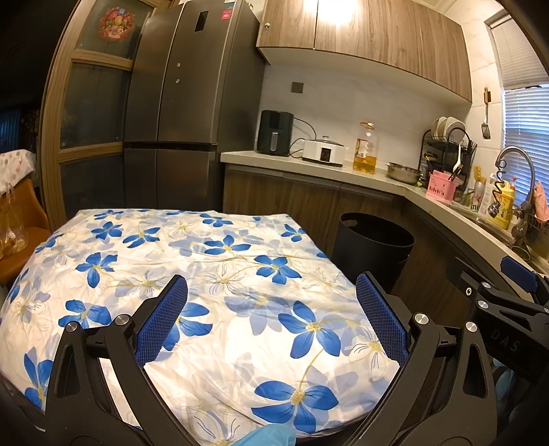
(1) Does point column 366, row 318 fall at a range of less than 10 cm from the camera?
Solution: Nope.
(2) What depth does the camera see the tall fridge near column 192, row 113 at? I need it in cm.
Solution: It's about 90.2 cm away.
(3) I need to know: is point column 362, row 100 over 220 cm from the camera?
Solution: Nope.
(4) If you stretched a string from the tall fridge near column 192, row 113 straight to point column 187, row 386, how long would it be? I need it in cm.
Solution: About 107.2 cm apart.
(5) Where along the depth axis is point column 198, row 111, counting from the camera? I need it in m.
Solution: Its depth is about 0.894 m.
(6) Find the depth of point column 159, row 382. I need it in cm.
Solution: 15.3 cm from the camera.
